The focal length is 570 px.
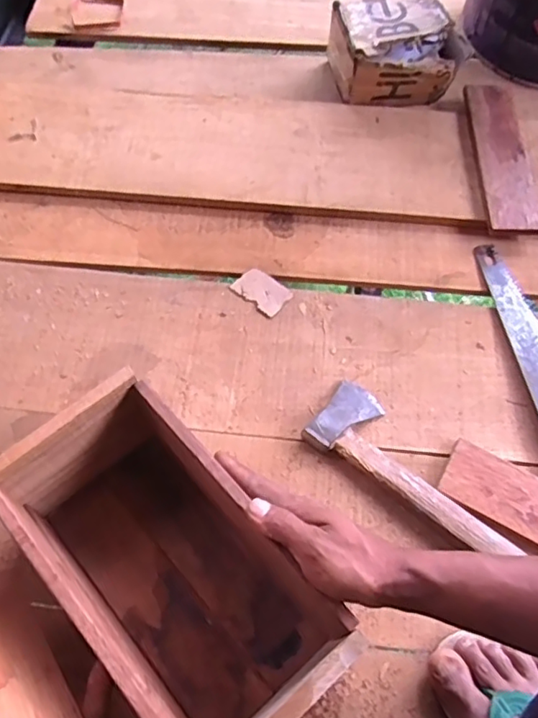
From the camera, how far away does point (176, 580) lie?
0.526m

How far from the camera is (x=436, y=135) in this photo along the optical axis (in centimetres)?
77.8

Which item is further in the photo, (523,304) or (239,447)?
(523,304)

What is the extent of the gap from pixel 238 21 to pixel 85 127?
305 millimetres

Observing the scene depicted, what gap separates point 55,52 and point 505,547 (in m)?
0.888

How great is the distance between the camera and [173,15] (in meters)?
0.887

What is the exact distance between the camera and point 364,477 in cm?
57.6

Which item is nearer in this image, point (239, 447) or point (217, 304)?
point (239, 447)

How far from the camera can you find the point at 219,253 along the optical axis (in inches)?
28.01

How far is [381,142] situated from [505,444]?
423mm

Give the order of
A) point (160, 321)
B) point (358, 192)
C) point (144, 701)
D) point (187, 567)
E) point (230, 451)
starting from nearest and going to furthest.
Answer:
point (144, 701) → point (187, 567) → point (230, 451) → point (160, 321) → point (358, 192)

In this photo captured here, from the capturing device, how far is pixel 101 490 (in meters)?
0.556

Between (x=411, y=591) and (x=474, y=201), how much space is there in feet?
1.689

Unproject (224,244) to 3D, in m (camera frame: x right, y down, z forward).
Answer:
(-0.056, -0.141, 0.717)

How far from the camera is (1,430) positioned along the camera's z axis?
1.972 ft

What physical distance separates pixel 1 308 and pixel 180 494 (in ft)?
1.034

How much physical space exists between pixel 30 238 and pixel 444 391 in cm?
52.8

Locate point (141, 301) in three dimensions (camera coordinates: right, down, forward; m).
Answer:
(-0.150, -0.067, 0.677)

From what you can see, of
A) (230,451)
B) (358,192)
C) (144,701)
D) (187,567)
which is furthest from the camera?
(358,192)

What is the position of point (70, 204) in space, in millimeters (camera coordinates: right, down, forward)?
(-253, -196, 737)

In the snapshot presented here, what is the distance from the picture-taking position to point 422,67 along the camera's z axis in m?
0.739

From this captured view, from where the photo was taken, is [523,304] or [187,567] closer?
[187,567]

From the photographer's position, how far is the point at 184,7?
35.05 inches
